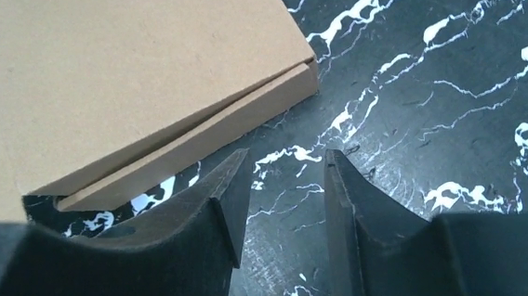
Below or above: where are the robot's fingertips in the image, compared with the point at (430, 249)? above
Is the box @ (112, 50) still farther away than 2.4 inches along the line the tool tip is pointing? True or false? true
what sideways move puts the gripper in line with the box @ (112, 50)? 11.0 centimetres to the left
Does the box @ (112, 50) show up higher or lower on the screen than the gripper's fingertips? higher
